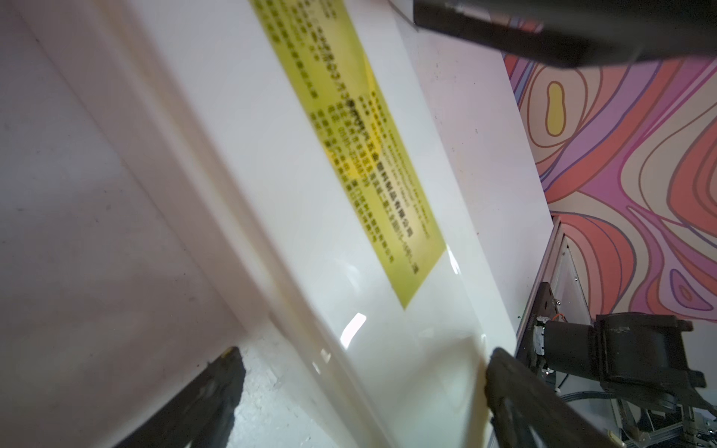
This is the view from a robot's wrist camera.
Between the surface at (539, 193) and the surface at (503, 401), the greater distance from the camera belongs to the surface at (539, 193).
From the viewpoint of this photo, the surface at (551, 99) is 48 centimeters away.
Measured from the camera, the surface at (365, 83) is 7 centimeters away.
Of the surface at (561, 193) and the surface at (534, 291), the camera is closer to the surface at (534, 291).
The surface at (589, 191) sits 50 centimeters from the camera.
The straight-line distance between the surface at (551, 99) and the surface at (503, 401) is 58 centimeters.
